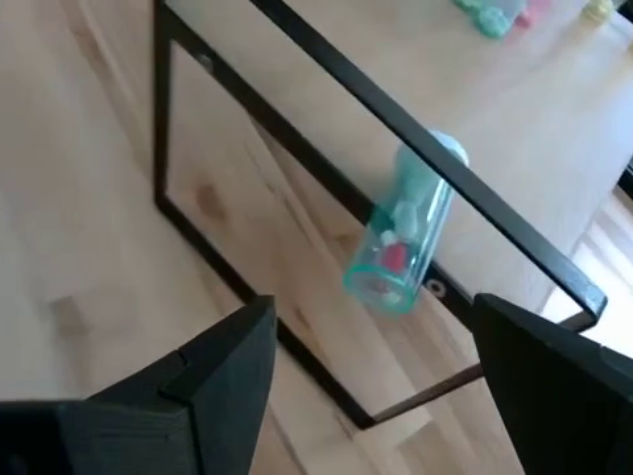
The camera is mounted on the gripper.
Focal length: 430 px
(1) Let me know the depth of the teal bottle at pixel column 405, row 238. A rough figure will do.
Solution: 136 millimeters
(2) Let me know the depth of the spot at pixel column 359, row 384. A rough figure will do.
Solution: 271 millimeters
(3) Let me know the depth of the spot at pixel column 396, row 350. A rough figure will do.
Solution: 292 millimeters
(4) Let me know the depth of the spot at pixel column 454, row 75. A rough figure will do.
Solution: 230 millimeters
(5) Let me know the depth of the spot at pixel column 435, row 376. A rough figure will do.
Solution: 289 millimeters
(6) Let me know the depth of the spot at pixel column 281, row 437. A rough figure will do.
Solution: 241 millimeters
